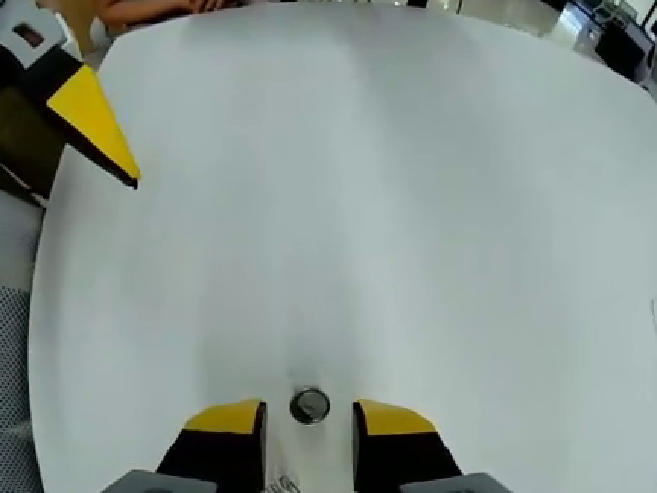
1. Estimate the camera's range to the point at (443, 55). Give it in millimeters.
About 304 mm from the camera.
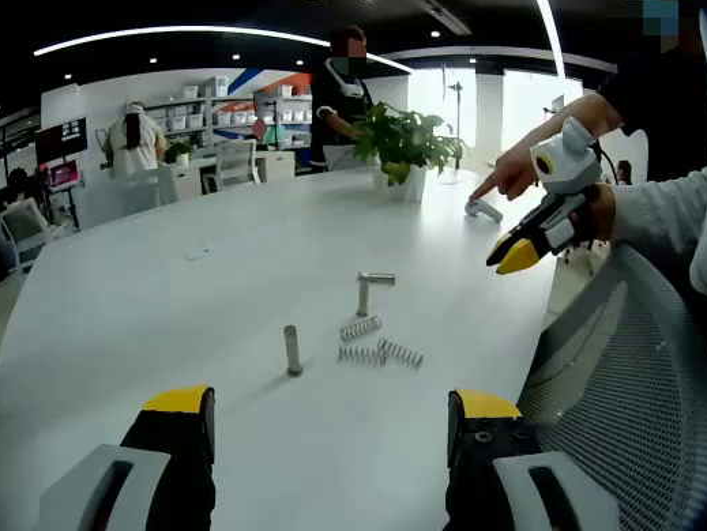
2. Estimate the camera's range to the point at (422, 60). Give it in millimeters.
About 4407 mm from the camera.
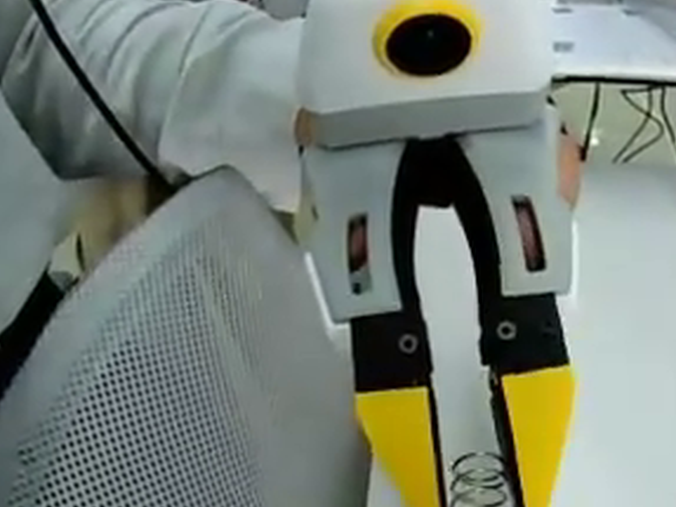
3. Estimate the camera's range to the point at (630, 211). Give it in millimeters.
About 431 mm from the camera.
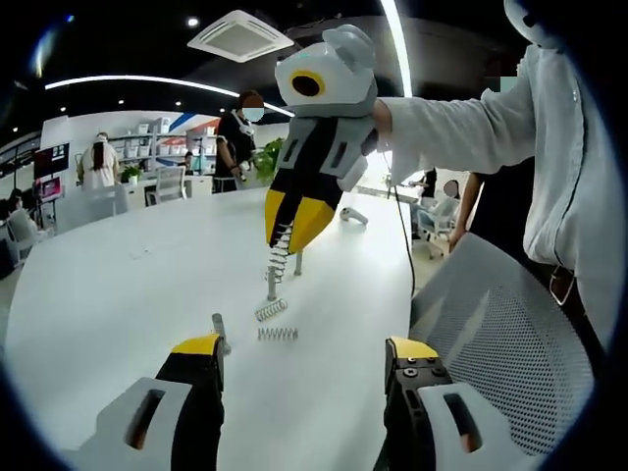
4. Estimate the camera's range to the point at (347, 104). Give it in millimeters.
About 138 mm from the camera.
